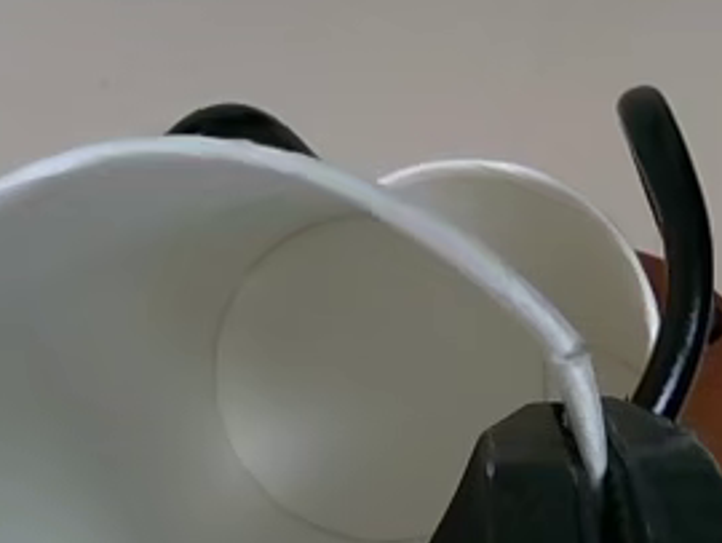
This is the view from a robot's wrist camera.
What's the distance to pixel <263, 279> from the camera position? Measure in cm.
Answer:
around 16.1cm
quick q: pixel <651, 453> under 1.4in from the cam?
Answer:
no
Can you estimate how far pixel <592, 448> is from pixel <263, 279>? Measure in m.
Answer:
around 0.090m
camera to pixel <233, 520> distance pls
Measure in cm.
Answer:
around 16.0cm
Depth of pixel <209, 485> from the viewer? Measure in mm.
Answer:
around 160mm
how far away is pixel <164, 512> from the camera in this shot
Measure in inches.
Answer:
around 5.8in
